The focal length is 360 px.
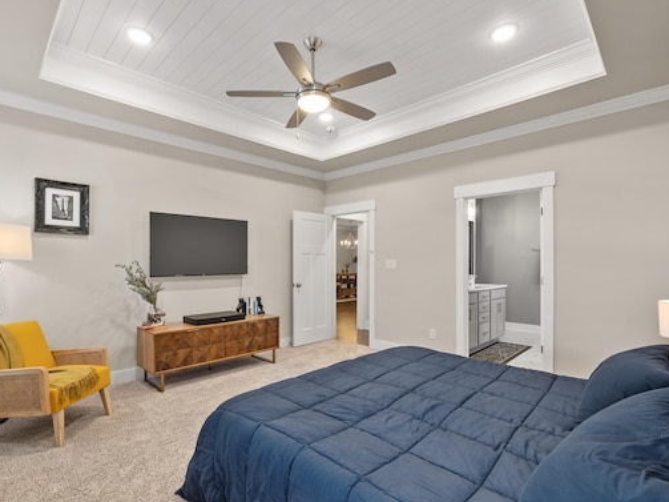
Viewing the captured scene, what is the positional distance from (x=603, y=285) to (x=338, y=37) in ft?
10.6

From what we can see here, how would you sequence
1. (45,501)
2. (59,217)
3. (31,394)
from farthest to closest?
(59,217)
(31,394)
(45,501)

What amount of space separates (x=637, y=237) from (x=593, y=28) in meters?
1.89

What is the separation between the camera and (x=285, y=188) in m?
5.39

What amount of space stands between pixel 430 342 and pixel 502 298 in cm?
188

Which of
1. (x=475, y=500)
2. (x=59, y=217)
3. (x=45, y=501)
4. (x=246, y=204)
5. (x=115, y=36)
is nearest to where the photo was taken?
(x=475, y=500)

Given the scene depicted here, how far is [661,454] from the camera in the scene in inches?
36.9

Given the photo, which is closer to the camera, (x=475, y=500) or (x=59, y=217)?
(x=475, y=500)

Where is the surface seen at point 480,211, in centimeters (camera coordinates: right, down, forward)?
(271, -73, 689)

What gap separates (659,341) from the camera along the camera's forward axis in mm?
3212

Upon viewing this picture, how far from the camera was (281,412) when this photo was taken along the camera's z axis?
172cm

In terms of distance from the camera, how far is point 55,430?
7.99ft

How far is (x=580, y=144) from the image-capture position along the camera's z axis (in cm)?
363

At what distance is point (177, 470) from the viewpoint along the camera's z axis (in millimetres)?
2171

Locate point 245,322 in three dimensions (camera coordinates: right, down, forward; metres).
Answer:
(-1.04, 0.84, 4.21)

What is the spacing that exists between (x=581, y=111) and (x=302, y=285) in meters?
3.84

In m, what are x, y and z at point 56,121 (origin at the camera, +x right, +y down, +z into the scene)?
(-2.63, -1.21, 3.41)

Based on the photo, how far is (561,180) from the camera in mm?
3729

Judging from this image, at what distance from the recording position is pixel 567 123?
12.1 feet

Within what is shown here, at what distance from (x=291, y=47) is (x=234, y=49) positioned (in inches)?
40.0

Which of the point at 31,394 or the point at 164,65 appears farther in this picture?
the point at 164,65

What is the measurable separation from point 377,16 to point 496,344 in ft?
16.0

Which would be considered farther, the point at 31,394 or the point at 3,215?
the point at 3,215
